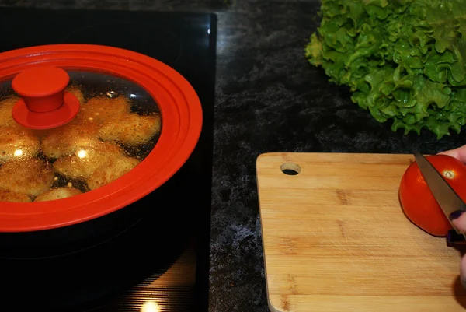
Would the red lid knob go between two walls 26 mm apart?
No.
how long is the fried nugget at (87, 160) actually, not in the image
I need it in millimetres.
66
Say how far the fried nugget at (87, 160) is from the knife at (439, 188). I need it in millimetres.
335
